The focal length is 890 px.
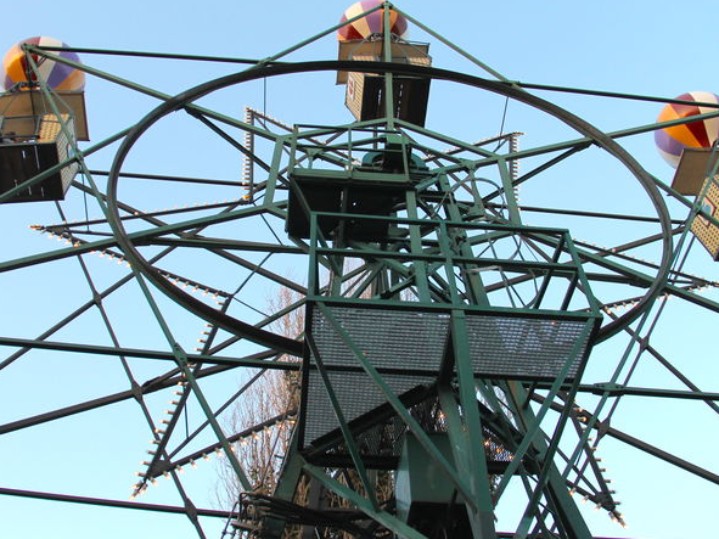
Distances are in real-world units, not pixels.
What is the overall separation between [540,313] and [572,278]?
129cm

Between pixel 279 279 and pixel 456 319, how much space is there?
18.5 feet

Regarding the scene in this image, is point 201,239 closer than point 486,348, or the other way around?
point 486,348

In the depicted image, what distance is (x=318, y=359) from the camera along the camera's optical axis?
709 centimetres

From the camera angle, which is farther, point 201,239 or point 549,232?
point 201,239

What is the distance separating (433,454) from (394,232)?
4.40 meters

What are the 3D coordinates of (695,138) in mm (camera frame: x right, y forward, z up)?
(5348, 14550, 2096)

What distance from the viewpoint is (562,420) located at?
23.6ft

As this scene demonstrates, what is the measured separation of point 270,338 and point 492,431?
2476mm

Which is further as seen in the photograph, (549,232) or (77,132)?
(77,132)

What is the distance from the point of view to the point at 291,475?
8642 millimetres

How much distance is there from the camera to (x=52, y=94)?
12197mm

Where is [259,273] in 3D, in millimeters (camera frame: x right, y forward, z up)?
(-1333, 11885, -49)

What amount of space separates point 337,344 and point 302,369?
1.72 feet

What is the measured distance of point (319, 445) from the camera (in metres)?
8.41

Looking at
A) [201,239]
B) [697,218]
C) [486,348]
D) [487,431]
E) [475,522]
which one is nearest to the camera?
[475,522]

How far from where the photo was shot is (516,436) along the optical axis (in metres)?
8.67

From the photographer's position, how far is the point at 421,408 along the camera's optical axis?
865 cm

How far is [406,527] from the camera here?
6.79 m

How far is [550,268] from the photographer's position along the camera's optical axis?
795 centimetres

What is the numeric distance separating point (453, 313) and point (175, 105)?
450 centimetres

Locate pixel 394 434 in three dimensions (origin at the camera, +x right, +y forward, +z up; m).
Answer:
(0.34, 8.78, -1.62)

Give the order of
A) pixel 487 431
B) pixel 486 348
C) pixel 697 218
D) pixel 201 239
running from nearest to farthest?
pixel 486 348, pixel 487 431, pixel 201 239, pixel 697 218
